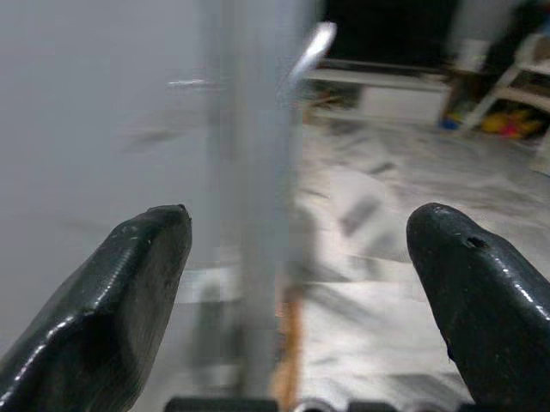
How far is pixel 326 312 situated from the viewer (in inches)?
41.33

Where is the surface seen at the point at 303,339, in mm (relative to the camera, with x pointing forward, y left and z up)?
(967, -71, -369)

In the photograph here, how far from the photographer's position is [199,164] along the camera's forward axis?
18.2 cm

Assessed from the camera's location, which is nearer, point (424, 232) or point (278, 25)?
point (424, 232)

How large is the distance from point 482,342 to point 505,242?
2.1cm

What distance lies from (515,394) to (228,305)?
0.677 ft

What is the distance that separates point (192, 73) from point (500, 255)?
5.36 inches

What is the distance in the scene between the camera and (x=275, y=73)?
0.520 feet

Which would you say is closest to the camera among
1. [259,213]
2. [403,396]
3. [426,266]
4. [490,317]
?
[490,317]

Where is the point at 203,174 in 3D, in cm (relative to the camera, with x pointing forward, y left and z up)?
(18.5, 3.9, 1.7)

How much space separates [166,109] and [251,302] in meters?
0.148

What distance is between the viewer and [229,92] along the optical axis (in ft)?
0.528

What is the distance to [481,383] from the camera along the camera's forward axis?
2.71 inches

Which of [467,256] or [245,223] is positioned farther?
[245,223]

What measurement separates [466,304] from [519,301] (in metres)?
0.013

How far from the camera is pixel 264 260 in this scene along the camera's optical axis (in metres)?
0.228

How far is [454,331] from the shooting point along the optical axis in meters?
0.078

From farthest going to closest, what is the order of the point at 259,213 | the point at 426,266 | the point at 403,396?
the point at 403,396
the point at 259,213
the point at 426,266

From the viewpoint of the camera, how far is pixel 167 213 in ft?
0.287

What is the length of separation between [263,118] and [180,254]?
0.098 m

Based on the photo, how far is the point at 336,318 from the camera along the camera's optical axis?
3.387ft

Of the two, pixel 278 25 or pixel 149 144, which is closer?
pixel 278 25

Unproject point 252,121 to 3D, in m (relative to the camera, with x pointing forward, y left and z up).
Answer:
(0.172, 0.013, 0.041)
